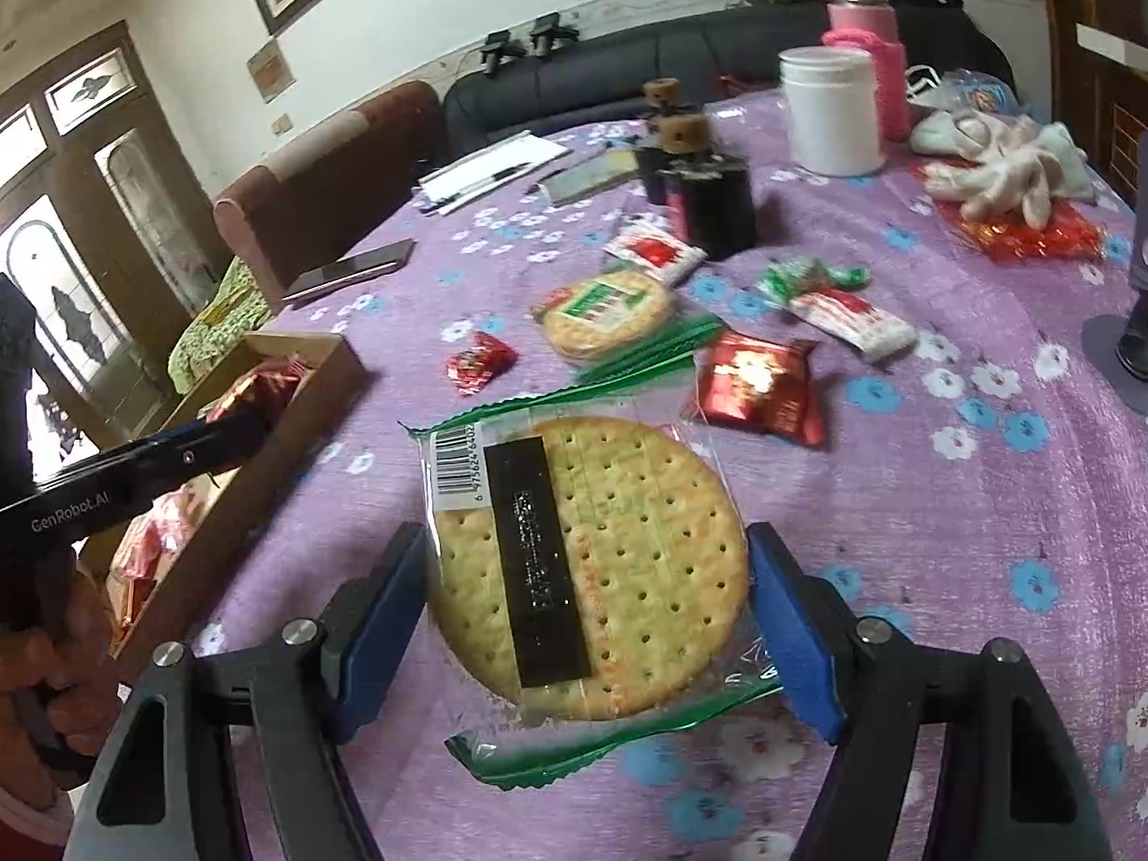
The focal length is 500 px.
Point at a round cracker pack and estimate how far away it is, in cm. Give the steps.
Location: (596, 316)
Endpoints: (548, 339), (662, 285)
Size in pixels = √((662 − 548)² + (339 − 285)²) = 126 px
Physical size ≈ 7.4 cm
Distance from the camera = focal length × physical size / size in pixels = 500 × 7.4 / 126 = 29.4 cm
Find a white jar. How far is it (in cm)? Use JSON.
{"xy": [831, 85], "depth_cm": 30.4}
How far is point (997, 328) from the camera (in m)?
0.192
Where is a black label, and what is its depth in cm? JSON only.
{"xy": [542, 613], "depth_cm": 9.9}
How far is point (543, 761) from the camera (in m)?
0.082
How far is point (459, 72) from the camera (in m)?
1.609
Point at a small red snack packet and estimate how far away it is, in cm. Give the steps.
Location: (475, 367)
Endpoints: (452, 381), (502, 342)
Size in pixels = √((502 − 452)² + (381 − 342)²) = 63 px
Physical size ≈ 4.0 cm
Distance from the camera = focal length × physical size / size in pixels = 500 × 4.0 / 63 = 31.7 cm
